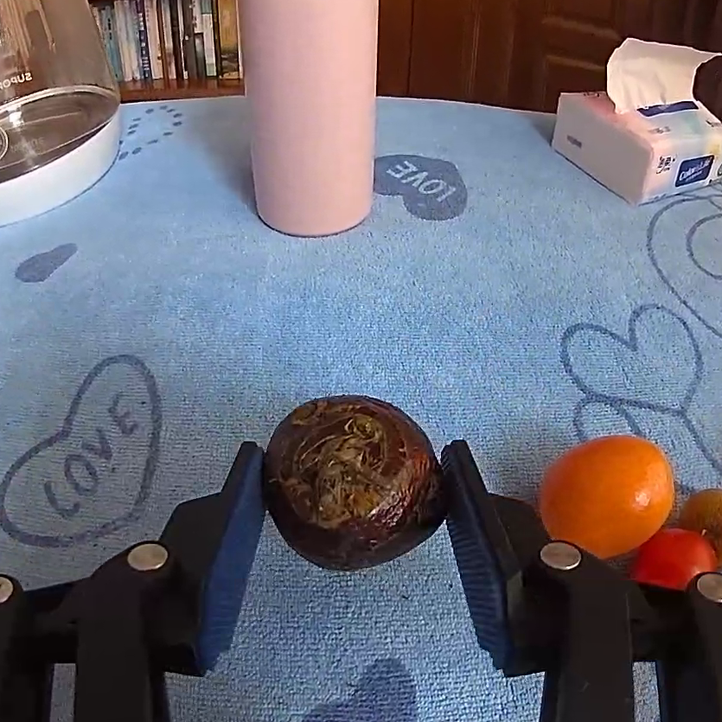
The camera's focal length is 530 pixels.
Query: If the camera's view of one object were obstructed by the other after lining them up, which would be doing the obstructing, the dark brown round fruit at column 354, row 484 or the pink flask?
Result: The dark brown round fruit.
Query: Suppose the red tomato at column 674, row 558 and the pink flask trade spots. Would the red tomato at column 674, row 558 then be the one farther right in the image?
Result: No.
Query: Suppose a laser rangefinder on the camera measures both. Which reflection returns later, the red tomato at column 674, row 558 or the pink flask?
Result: The pink flask.
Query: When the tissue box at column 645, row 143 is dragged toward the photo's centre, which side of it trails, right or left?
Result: Right.
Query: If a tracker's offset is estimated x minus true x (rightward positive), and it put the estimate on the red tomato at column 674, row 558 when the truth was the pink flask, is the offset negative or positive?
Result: Positive.
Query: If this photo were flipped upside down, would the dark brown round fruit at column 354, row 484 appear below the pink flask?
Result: No.
